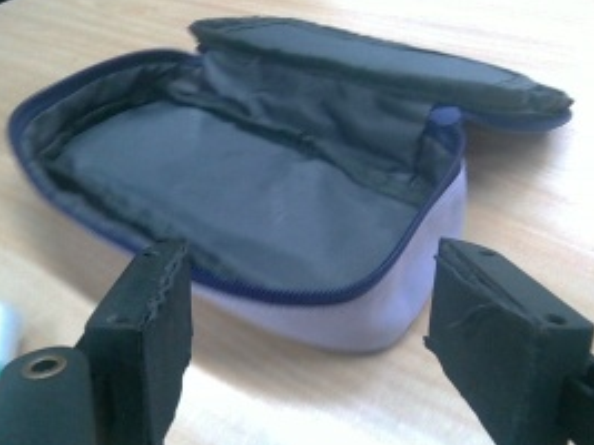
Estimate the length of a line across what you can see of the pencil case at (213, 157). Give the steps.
True size: about 21.6 cm
Endpoints: (19, 109), (462, 220)
Size in the image = sqrt((462 - 19)^2 + (220 - 109)^2) = 457 px
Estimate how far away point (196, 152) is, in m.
0.26
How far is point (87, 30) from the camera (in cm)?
41.7
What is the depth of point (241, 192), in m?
0.24
